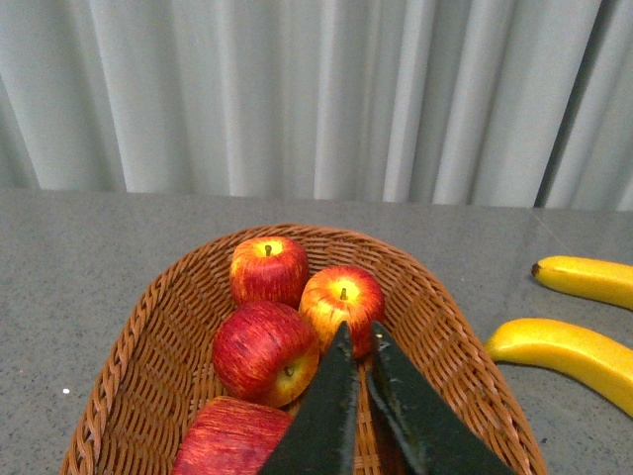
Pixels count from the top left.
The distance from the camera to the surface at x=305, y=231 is 15.3 inches.
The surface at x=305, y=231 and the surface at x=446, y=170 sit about 12.3 inches from each other.
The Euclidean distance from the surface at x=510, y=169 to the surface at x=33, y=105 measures 27.8 inches.
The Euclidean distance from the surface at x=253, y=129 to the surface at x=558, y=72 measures 16.6 inches.
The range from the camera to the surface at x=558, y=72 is 20.5 inches.
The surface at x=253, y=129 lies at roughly 22.7 inches from the camera.
